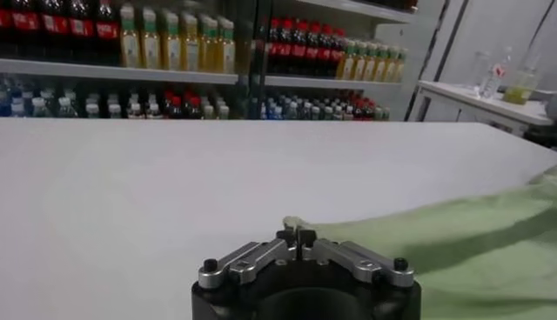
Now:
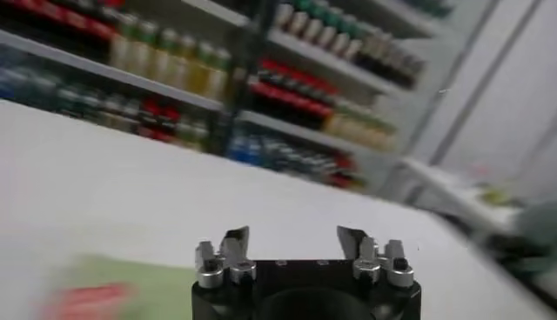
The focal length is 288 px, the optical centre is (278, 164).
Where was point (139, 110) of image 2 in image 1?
[162, 104]
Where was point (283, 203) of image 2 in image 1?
[377, 145]
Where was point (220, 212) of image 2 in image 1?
[344, 166]
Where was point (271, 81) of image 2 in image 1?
[279, 39]
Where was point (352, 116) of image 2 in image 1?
[362, 54]
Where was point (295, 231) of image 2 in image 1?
[406, 166]
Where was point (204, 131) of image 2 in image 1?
[228, 107]
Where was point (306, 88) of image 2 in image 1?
[314, 36]
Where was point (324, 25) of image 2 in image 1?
out of view
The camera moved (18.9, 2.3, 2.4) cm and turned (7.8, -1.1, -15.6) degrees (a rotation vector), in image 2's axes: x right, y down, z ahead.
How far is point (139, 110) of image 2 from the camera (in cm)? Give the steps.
In image 1: (162, 104)
Lens distortion: small
Corrected for the turn = (162, 104) rotated by (-7.8, 1.1, 15.6) degrees = (186, 117)
Disparity in x = 186 − 139 = 47 px
Pixels from centre = 186 − 278 = -92 px
Depth = (focal length × move right − pixels from centre × move ahead) / disparity = (288 × 18.9 − (-92) × 2.4) / 47 = (5443.2 − (-220.8)) / 47 = 5664 / 47 = 120.5 cm
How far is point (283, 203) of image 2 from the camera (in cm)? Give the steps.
In image 1: (377, 145)
Lens distortion: small
Corrected for the turn = (377, 145) rotated by (-7.8, 1.1, 15.6) degrees = (380, 212)
Disparity in x = 380 − 283 = 97 px
Pixels from centre = 380 − 278 = 102 px
Depth = (focal length × move right − pixels from centre × move ahead) / disparity = (288 × 18.9 − 102 × 2.4) / 97 = (5443.2 − 244.8) / 97 = 5198.4 / 97 = 53.6 cm
